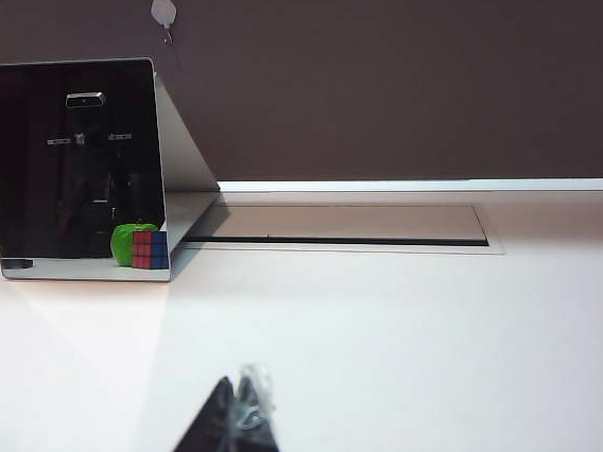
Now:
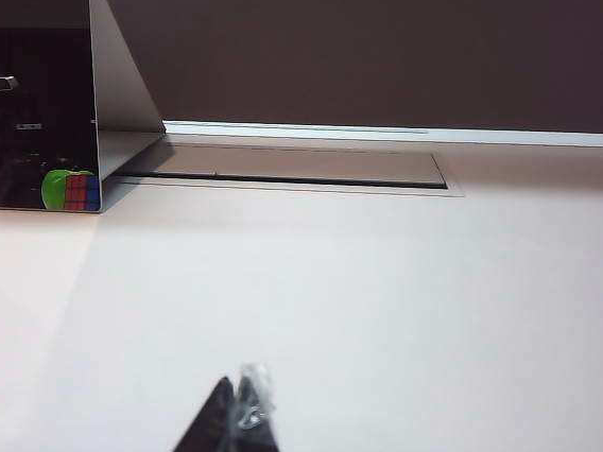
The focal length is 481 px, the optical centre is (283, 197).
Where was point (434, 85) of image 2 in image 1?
[472, 140]
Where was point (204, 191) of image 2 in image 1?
[259, 255]
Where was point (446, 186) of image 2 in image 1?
[487, 242]
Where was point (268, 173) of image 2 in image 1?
[316, 233]
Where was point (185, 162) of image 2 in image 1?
[239, 224]
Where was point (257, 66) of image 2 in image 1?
[302, 131]
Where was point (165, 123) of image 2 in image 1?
[220, 184]
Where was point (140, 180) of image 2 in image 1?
[202, 245]
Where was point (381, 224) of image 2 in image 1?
[425, 287]
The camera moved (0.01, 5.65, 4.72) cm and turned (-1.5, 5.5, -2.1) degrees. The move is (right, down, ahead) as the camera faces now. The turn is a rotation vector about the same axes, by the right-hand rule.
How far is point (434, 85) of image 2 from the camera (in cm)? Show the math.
In image 1: (472, 140)
Lens distortion: small
With the camera's turn undone = (472, 140) rotated by (1.5, -5.5, 2.1) degrees = (423, 135)
Shift in y = 135 - 85 = 50 px
Pixels from centre = 135 - 197 = -62 px
Depth = (focal length · move down - pixels from centre · move ahead) / shift = (481 · 5.65 - (-62) · 4.72) / 50 = (2717.65 - (-292.64)) / 50 = 3010.29 / 50 = 60.2 cm
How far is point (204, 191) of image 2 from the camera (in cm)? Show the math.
In image 1: (259, 255)
Lens distortion: small
With the camera's turn undone = (259, 255) rotated by (1.5, -5.5, 2.1) degrees = (211, 241)
Shift in y = 241 - 191 = 50 px
Pixels from centre = 241 - 197 = 44 px
Depth = (focal length · move down - pixels from centre · move ahead) / shift = (481 · 5.65 - 44 · 4.72) / 50 = (2717.65 - 207.68) / 50 = 2509.97 / 50 = 50.2 cm
